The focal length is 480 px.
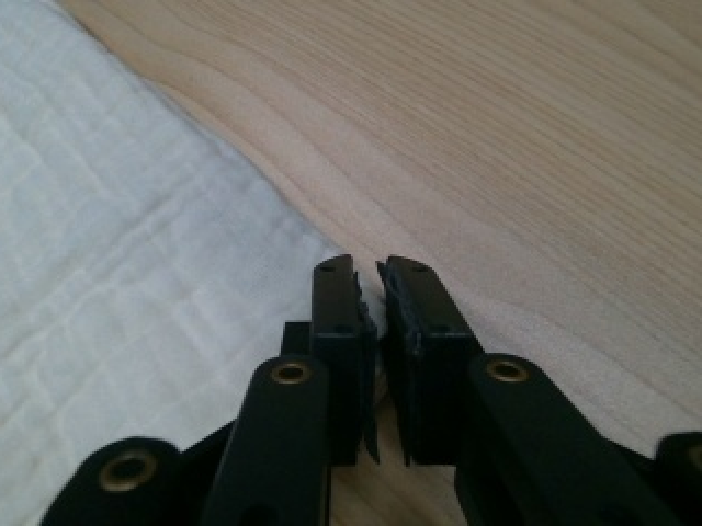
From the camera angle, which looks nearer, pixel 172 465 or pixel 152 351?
pixel 172 465

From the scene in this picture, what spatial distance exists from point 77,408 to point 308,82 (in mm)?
112

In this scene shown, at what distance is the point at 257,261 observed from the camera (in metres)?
0.105

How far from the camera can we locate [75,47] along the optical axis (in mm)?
162

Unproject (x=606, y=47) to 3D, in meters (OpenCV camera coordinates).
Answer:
(0.079, -0.067, 0.150)

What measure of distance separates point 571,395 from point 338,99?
103mm

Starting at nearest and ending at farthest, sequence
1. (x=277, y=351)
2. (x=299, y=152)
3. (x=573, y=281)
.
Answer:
(x=277, y=351) → (x=573, y=281) → (x=299, y=152)

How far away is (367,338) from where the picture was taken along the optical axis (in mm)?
78

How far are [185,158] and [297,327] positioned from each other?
76 millimetres

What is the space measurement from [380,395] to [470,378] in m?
0.028

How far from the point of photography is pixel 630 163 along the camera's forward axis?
0.432ft

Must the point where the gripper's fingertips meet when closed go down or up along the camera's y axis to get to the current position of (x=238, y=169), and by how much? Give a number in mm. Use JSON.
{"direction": "up", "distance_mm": 32}

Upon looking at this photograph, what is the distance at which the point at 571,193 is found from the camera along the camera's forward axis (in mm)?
128

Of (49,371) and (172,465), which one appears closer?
(172,465)

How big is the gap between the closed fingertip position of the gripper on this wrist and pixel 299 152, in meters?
0.050

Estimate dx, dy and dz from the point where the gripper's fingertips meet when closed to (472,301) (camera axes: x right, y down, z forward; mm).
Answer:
(26, 3, 4)

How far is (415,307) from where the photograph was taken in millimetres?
79

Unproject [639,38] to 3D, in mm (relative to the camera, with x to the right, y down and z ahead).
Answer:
(89, -70, 151)

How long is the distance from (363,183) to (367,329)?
0.206ft

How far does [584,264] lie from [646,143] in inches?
1.70

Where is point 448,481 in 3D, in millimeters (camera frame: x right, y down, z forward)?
(20, 45, 99)

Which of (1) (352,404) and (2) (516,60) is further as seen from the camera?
(2) (516,60)

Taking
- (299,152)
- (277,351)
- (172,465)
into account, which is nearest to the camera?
(172,465)

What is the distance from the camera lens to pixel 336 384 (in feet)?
0.236

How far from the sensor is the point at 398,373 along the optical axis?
0.264ft

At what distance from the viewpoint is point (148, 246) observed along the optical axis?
4.68 inches

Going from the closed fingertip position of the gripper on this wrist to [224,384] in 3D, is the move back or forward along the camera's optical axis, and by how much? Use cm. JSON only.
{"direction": "back", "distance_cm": 2.0}
